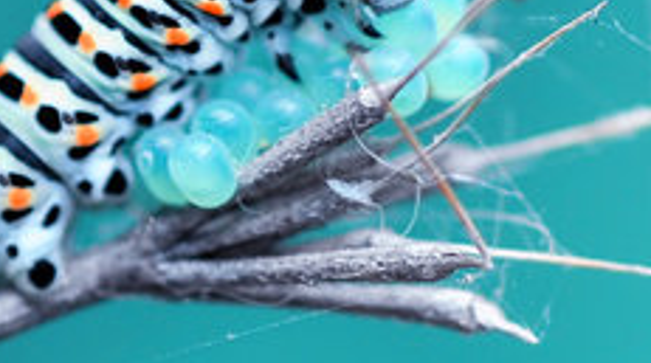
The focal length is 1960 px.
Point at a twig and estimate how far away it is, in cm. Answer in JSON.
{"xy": [624, 125], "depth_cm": 8.6}
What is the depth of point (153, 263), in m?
0.085
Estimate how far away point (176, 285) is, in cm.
8.4
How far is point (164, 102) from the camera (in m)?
0.092
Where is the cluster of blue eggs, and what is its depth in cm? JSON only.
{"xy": [297, 102], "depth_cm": 8.9}
